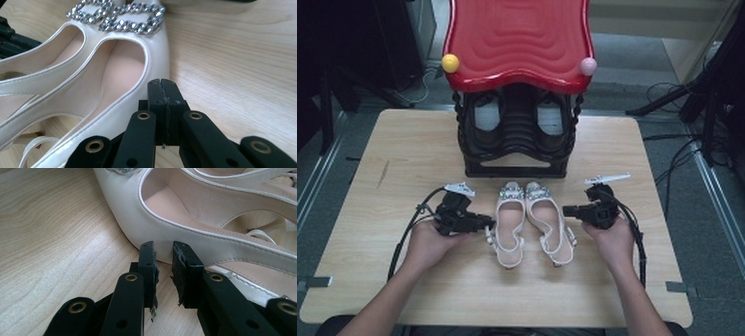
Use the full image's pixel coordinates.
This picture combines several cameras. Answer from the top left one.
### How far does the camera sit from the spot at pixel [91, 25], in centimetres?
15.5 centimetres.

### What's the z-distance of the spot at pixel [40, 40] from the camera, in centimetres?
26.9 centimetres.

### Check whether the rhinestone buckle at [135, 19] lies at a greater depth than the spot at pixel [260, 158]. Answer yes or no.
Yes.

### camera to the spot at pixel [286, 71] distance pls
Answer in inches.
4.4 inches.

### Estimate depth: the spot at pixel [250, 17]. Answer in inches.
5.3 inches.

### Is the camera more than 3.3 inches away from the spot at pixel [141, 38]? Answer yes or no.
Yes.

